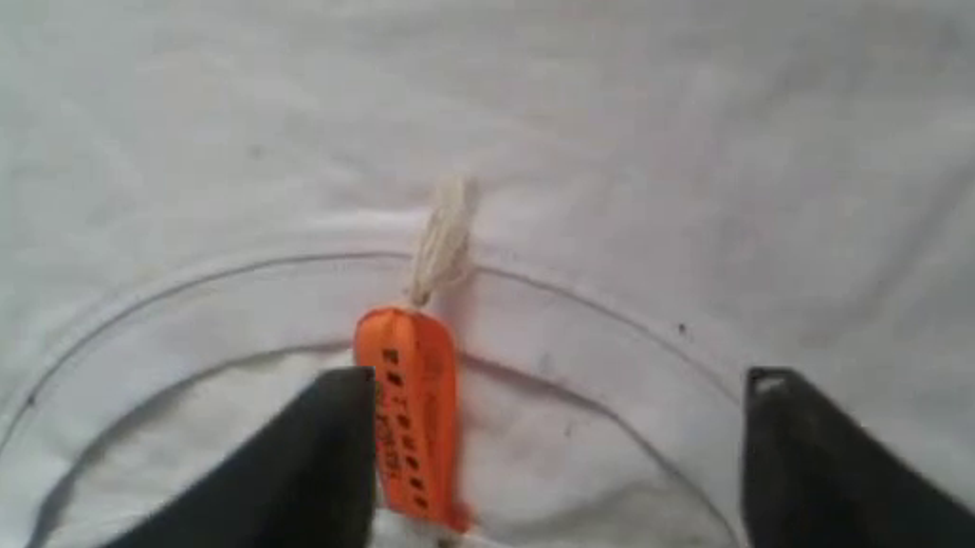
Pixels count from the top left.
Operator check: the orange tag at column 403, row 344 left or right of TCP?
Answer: left
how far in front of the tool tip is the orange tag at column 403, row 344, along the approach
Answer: about 4.5 centimetres
